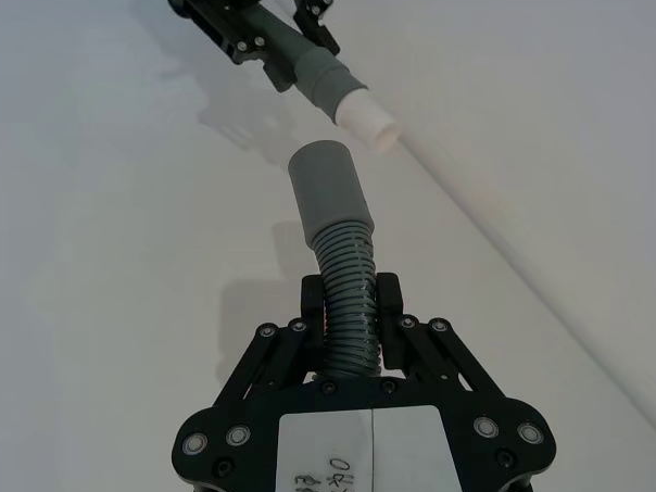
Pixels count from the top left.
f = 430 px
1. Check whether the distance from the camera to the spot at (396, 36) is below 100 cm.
Yes
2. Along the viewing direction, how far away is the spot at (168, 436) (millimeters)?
Somewhere near 236 mm.
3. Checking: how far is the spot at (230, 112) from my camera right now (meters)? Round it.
Somewhere near 0.40 m.
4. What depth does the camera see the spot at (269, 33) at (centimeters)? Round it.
Its depth is about 22 cm.
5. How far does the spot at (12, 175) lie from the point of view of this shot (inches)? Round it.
It's roughly 12 in from the lens.
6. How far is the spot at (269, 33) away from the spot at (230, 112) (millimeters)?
It's about 197 mm.
